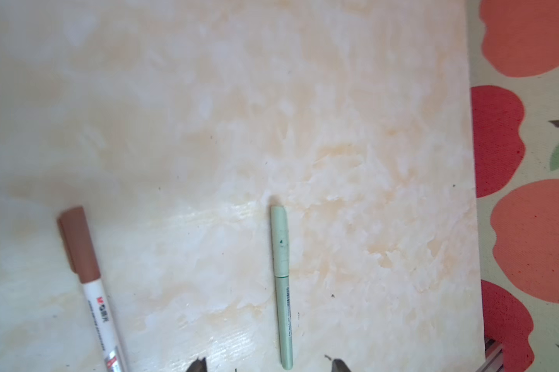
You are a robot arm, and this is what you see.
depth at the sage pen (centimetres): 23.2
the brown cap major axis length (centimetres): 4.2
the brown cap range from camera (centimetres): 15.3
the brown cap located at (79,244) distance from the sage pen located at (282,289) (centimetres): 15.3
